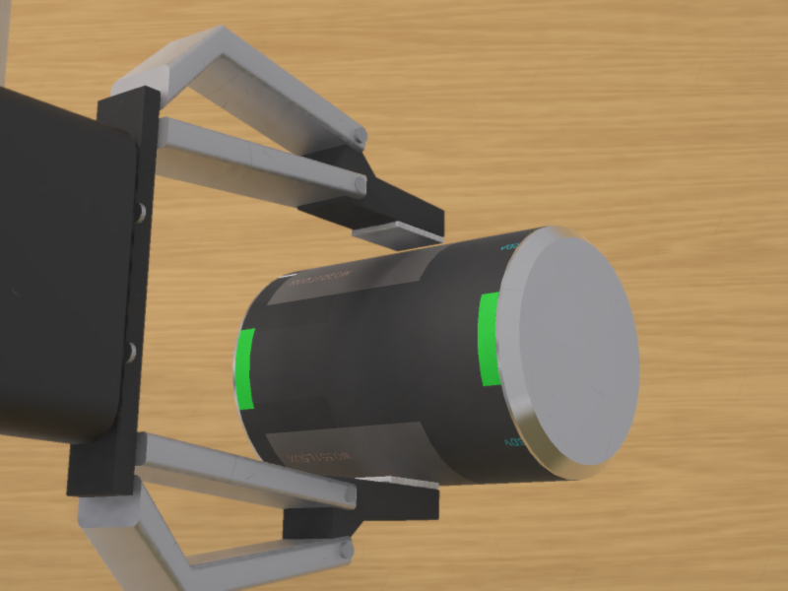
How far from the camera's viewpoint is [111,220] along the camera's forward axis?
31.2cm

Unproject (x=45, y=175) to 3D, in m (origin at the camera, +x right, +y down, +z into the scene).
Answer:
(-0.077, -0.027, 0.299)

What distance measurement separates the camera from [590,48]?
1.621 m

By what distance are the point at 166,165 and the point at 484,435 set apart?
113mm

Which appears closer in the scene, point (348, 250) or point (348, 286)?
point (348, 286)

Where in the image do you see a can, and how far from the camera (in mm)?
[444,363], 372 mm

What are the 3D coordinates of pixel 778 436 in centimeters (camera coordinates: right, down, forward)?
(41.5, 15.2, 145.0)

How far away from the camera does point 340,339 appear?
1.306 ft

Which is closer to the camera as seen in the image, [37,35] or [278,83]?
[278,83]

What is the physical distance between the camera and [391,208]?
1.312ft

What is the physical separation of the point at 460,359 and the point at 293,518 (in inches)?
2.53

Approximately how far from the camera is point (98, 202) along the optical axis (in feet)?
1.016

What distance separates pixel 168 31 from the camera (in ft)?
5.345

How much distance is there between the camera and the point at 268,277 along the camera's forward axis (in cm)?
151.5

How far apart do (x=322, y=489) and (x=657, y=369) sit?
3.811 feet

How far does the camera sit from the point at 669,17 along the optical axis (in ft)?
5.371

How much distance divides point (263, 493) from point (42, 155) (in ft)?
0.345

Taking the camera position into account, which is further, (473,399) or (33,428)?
(473,399)
